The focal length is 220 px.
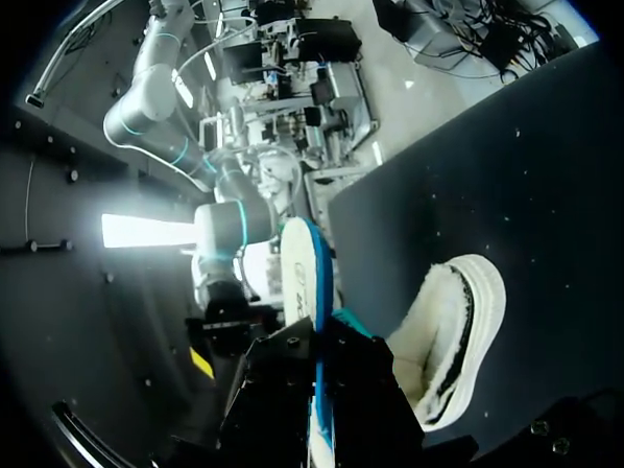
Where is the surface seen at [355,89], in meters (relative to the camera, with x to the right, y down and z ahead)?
(0.363, -1.252, 1.585)

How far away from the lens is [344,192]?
559 mm

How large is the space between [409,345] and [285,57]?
2.332m

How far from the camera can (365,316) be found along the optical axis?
548 millimetres

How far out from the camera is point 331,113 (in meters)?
2.074

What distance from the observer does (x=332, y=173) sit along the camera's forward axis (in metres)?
1.381

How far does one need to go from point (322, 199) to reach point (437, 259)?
1.214 metres

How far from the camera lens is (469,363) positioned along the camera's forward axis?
5.55 inches

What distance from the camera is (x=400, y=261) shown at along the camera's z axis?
1.072ft

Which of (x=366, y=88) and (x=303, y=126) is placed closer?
(x=366, y=88)

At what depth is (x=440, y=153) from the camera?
7.47 inches

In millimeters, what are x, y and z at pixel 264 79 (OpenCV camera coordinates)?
(-522, -1662, 1920)

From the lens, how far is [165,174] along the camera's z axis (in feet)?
10.153

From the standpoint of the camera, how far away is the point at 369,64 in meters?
1.417

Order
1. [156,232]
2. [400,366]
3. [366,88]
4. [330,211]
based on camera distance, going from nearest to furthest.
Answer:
[400,366], [330,211], [366,88], [156,232]

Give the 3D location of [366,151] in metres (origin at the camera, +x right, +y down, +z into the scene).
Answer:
(0.519, -0.786, 1.966)

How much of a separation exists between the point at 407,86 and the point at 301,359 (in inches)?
61.80

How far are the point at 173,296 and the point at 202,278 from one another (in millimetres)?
3513

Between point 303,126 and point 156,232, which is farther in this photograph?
point 303,126

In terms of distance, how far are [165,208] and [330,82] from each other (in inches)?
123.51

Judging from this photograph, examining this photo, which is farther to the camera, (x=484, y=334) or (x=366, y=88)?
(x=366, y=88)

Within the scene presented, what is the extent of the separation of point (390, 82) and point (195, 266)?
65.03 inches

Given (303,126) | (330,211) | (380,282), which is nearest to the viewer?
(380,282)
